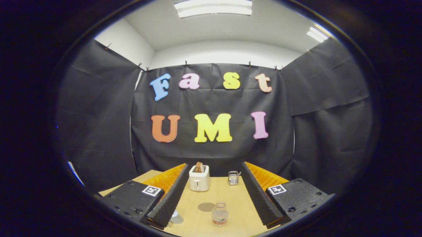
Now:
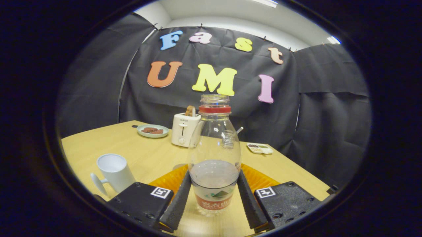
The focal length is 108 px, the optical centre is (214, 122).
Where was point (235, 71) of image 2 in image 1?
[229, 116]
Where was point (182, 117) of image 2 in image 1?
[194, 174]
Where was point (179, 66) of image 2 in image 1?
[177, 120]
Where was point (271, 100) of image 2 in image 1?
[266, 135]
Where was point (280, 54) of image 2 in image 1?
[267, 80]
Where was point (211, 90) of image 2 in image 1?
[211, 139]
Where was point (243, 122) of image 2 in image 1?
[245, 159]
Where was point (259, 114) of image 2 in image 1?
[258, 147]
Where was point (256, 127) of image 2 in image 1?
[258, 160]
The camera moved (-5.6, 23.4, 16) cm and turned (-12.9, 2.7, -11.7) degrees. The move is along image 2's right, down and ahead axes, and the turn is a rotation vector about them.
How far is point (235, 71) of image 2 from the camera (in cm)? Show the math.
Match in image 1: (229, 116)
Lens distortion: too large to triangulate
Depth by eye ≈ 82.5 cm
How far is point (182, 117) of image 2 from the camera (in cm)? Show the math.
Match in image 1: (194, 174)
Lens distortion: too large to triangulate
Depth by eye ≈ 47.2 cm
